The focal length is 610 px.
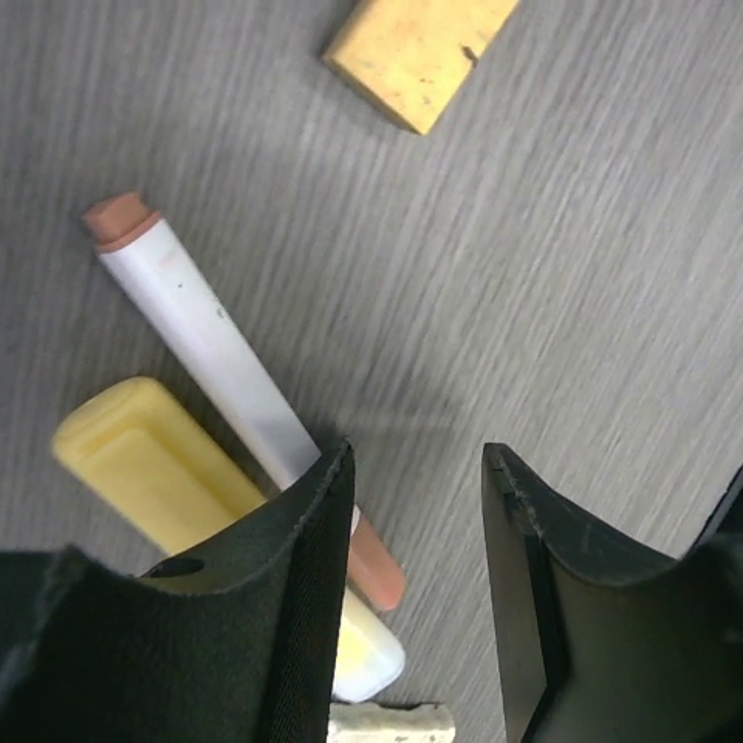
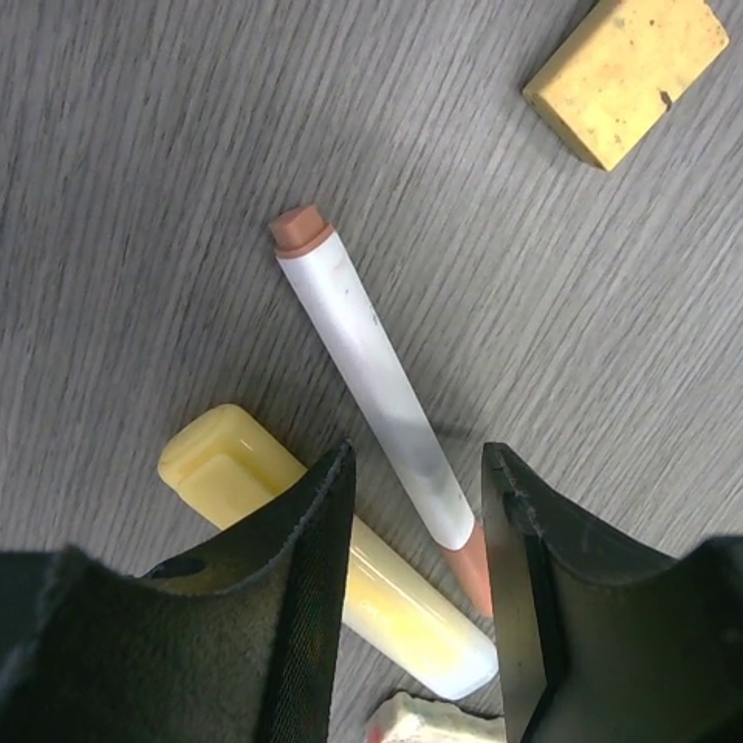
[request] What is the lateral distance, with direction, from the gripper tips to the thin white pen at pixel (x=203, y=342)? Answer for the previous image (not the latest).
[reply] Left by 4.2 centimetres
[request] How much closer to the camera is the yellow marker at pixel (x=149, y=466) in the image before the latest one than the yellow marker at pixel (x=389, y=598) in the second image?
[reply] 3.4 centimetres
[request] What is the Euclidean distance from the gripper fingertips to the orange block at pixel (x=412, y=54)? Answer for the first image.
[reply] Around 8.6 centimetres
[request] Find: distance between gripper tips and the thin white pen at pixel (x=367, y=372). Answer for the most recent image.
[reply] Around 2.7 centimetres
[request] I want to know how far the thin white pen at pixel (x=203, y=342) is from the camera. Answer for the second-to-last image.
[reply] Around 11.9 centimetres
